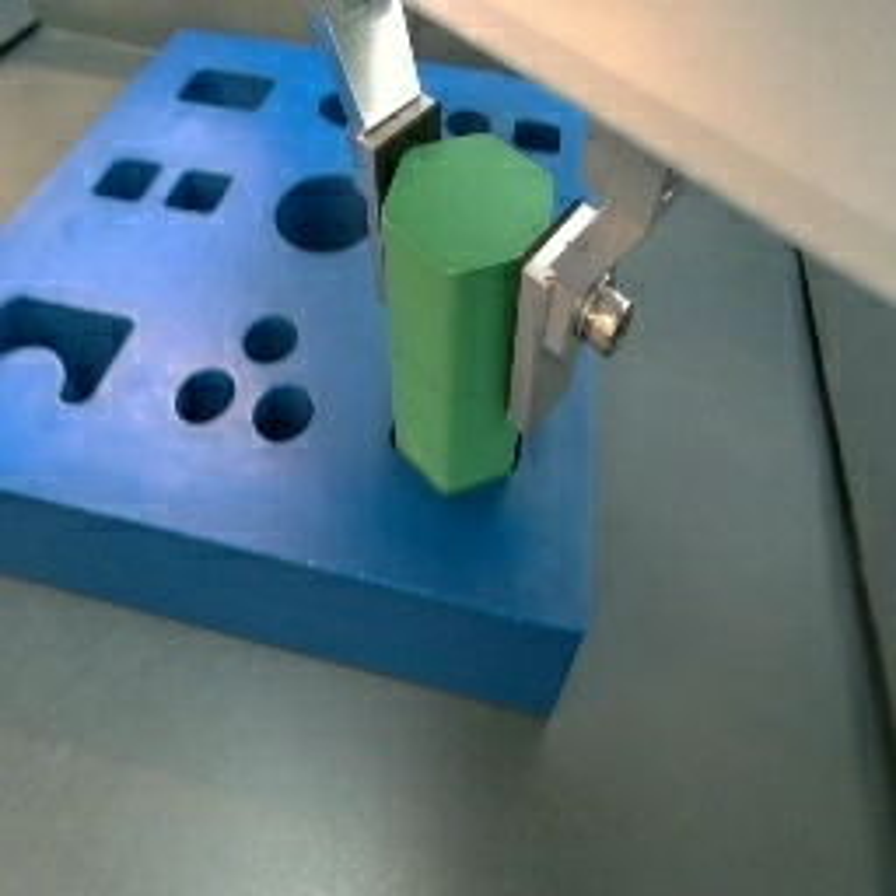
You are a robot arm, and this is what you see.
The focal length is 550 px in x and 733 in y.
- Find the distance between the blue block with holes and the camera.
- 18.3 centimetres
